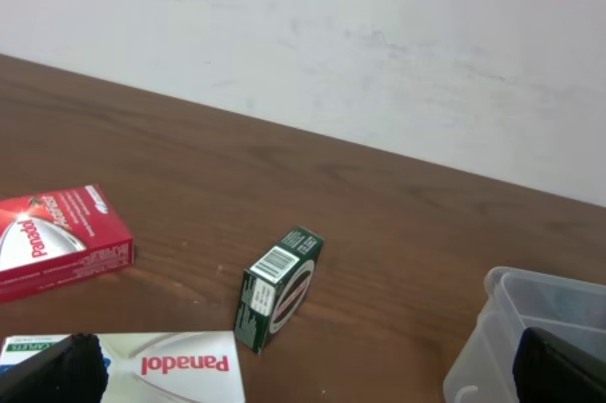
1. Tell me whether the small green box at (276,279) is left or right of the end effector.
left
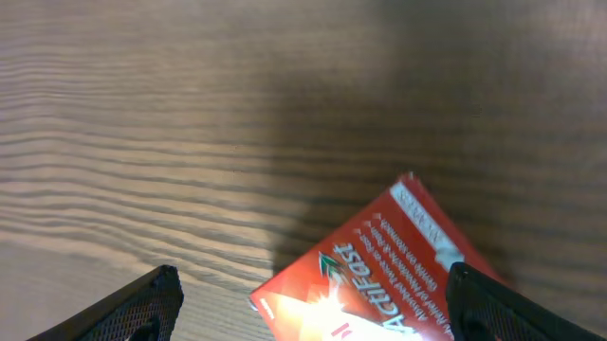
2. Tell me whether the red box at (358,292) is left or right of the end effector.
right
